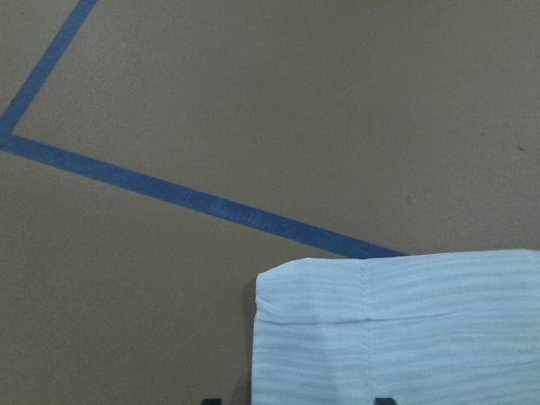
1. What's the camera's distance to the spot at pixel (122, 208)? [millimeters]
approx. 186 millimeters
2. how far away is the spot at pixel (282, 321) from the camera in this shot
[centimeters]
approx. 16.7 centimeters
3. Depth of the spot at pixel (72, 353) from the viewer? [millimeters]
approx. 163 millimeters
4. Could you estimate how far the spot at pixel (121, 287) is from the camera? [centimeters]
approx. 17.3 centimeters
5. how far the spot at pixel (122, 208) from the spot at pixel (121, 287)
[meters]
approx. 0.037 meters
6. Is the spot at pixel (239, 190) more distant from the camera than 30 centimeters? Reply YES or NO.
NO
